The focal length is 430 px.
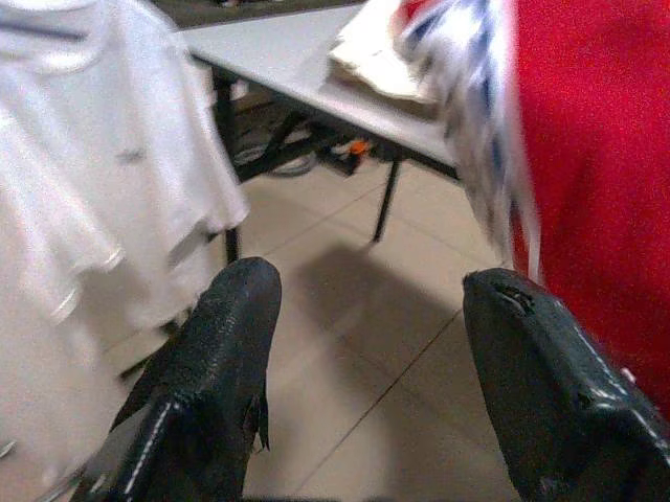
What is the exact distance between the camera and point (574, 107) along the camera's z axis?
0.198 m

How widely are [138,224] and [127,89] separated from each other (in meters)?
0.166

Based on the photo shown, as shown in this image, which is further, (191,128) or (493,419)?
(191,128)

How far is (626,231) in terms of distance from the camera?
0.189 meters

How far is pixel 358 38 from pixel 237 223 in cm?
28.5

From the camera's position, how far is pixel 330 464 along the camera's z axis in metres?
0.831

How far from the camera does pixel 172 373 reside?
61 mm

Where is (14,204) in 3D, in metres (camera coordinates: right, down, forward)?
(-0.299, -0.042, 0.391)

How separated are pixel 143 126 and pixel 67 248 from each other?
156 mm

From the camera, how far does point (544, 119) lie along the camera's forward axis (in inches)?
8.10

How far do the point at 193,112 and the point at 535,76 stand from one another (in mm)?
389

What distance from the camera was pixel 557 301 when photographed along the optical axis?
2.98 inches

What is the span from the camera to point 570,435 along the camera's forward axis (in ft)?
0.198

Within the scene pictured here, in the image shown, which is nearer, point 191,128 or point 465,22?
point 465,22

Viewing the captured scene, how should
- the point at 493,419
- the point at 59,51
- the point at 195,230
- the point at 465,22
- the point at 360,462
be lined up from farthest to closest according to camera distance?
the point at 360,462 → the point at 195,230 → the point at 59,51 → the point at 465,22 → the point at 493,419

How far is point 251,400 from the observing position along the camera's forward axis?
0.076 meters

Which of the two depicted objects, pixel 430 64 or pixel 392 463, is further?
pixel 392 463

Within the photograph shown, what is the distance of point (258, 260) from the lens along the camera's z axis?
99 millimetres

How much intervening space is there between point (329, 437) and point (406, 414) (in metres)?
0.172

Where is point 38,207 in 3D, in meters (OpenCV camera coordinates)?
(-0.286, -0.040, 0.403)

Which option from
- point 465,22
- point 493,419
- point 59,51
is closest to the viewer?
point 493,419

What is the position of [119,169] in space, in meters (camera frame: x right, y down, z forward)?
(-0.255, -0.093, 0.495)

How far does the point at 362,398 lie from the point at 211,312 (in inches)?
35.76
